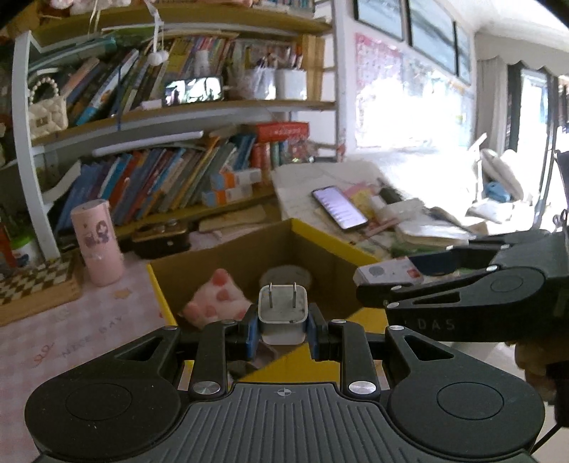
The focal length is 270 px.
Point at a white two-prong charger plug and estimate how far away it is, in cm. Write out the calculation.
Position in the image: (283, 312)
Edges: (282, 285), (282, 345)
Size in pixels = 345 − 285 = 60 px
Actual size ≈ 3.2 cm
Depth = focal length × actual size ÷ size in pixels = 270 × 3.2 ÷ 60 = 14.4 cm
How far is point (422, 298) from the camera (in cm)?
12.2
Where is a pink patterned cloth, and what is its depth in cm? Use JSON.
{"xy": [71, 331], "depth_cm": 32.7}
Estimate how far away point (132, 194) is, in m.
0.615
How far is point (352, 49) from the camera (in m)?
1.079
